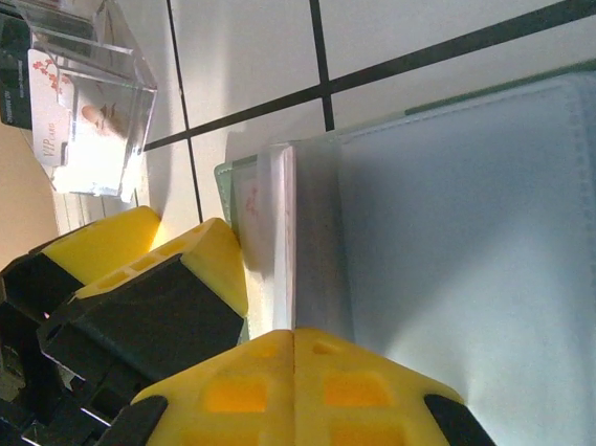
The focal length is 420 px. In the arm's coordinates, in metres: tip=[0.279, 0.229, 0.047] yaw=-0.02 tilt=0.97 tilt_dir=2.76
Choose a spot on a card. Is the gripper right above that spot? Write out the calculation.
Card: pixel (51, 115)
Spot straight below the gripper: (385, 313)
Gap right in the image ~ -0.211 m
Gap up in the image ~ 0.061 m
Image right, in the arm's axes = (cos(yaw), sin(yaw)) = (cos(-0.02), sin(-0.02)) = (1.000, -0.020)
Image up, in the arm's axes = (-sin(yaw), cos(yaw)) = (0.020, 1.000)
Move = gap right * image right + gap up * image up = -0.211 * (1.000, -0.020) + 0.061 * (0.020, 1.000) = (-0.210, 0.065) m
Target = tip + move = (0.279, 0.229) + (-0.210, 0.065) = (0.069, 0.294) m
Length of the move = sqrt((-0.210)**2 + 0.065**2) = 0.220 m
Lined up (within 0.02 m)? 0.220 >= 0.02, so no
